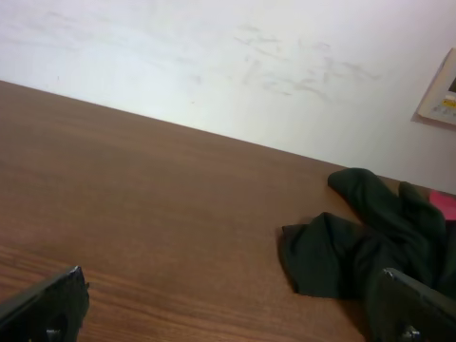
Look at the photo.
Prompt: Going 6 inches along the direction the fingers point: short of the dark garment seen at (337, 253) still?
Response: yes

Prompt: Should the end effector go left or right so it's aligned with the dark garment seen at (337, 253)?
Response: right

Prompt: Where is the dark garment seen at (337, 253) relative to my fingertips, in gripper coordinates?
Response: right: 5.0 inches, down: 6.7 inches, forward: 8.7 inches

